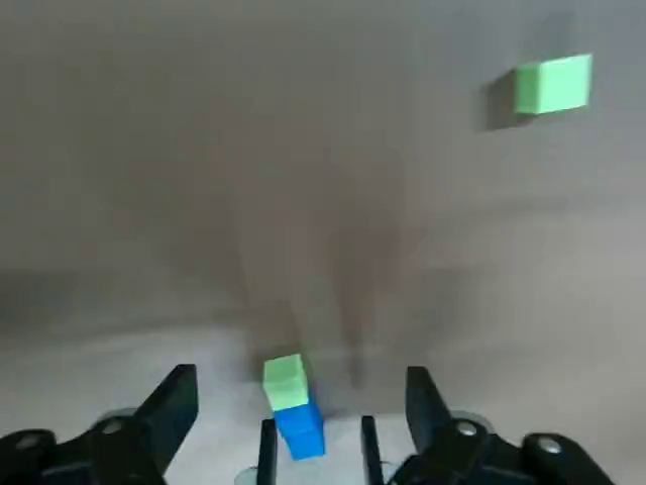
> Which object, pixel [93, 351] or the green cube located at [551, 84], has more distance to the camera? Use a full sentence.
Out of pixel [93, 351] and the green cube located at [551, 84], the one further from the camera is pixel [93, 351].
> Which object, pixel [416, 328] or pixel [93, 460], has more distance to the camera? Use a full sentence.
Out of pixel [416, 328] and pixel [93, 460], the one further from the camera is pixel [416, 328].
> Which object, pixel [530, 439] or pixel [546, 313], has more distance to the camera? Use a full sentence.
Out of pixel [530, 439] and pixel [546, 313], the one further from the camera is pixel [546, 313].
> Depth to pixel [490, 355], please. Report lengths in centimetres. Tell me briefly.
Pixel [490, 355] is at a depth of 22.7 centimeters.
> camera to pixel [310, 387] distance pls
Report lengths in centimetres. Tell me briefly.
From the lens, pixel [310, 387] is about 22.5 centimeters away.
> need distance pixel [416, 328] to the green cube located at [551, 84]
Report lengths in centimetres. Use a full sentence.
The segment joining pixel [416, 328] and the green cube located at [551, 84] has a length of 13.3 centimeters.
